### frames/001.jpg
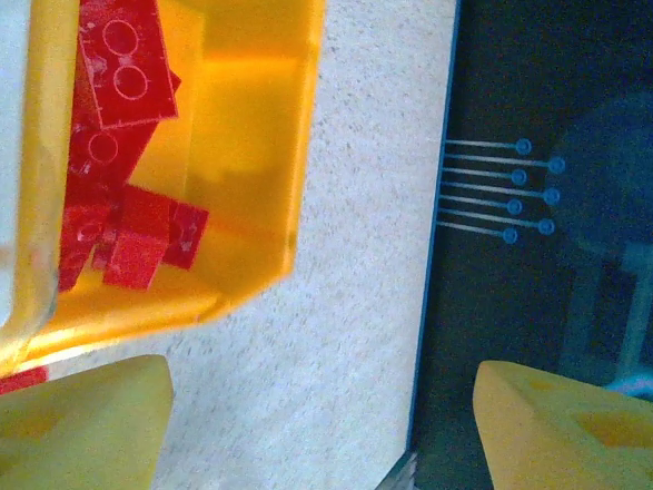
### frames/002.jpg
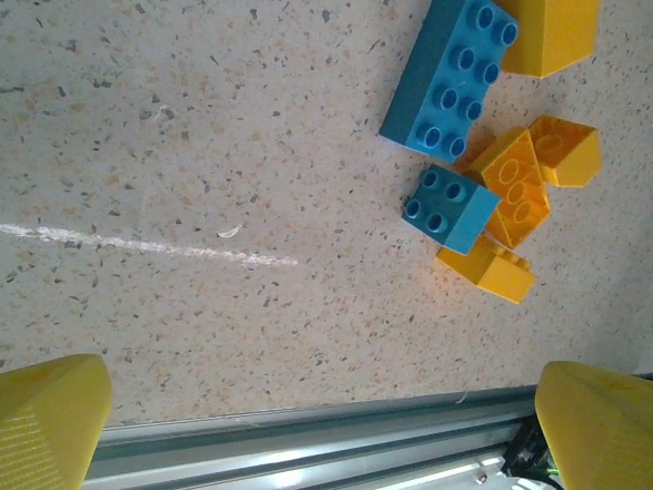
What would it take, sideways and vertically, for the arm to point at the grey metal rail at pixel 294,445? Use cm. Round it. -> 2 centimeters to the left, 17 centimeters down
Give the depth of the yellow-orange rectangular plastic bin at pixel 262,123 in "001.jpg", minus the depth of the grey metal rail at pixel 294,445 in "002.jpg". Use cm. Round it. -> -5 centimeters
